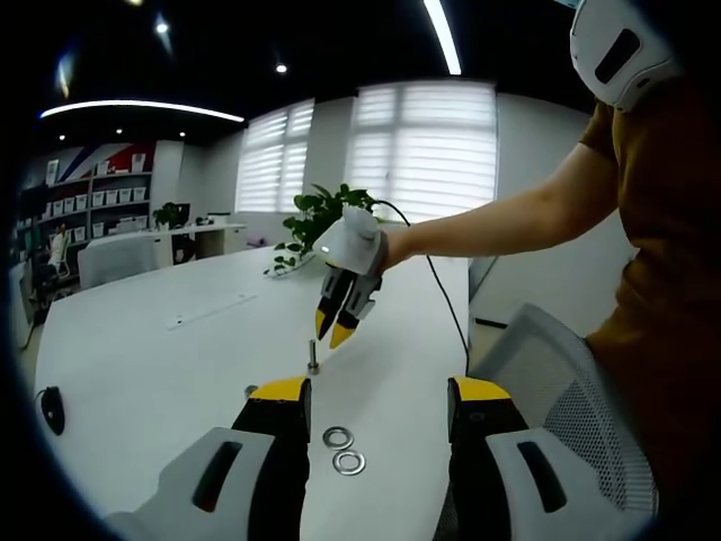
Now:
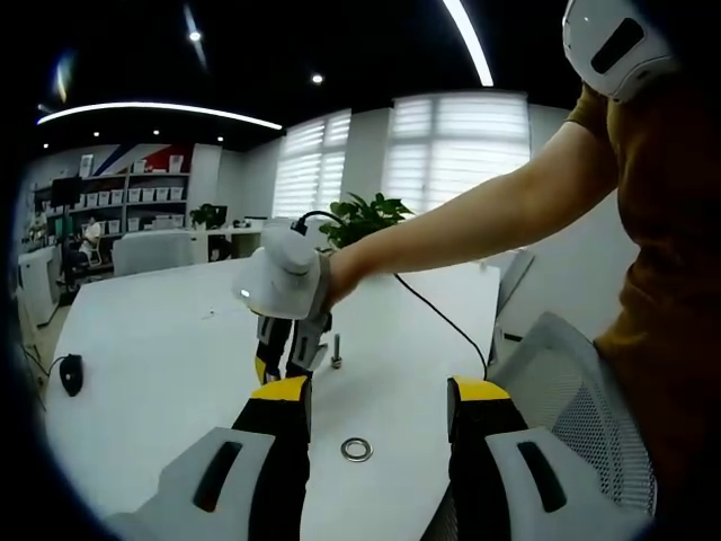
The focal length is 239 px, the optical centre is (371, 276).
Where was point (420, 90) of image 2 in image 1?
[386, 79]
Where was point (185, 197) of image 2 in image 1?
[148, 197]
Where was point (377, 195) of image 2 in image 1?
[342, 186]
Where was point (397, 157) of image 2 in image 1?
[360, 146]
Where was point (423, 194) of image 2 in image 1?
[387, 183]
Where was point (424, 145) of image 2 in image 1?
[388, 134]
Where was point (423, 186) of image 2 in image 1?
[387, 175]
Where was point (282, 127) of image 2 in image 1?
[244, 120]
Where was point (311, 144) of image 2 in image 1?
[273, 136]
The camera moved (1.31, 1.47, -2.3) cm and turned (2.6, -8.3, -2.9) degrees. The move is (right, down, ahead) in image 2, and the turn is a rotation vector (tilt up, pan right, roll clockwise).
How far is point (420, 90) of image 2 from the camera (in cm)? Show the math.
Match in image 1: (386, 79)
Lens distortion: too large to triangulate
Estimated depth ≈ 228.5 cm
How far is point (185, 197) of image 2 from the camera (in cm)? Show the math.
Match in image 1: (148, 197)
Lens distortion: too large to triangulate
Estimated depth ≈ 323.4 cm
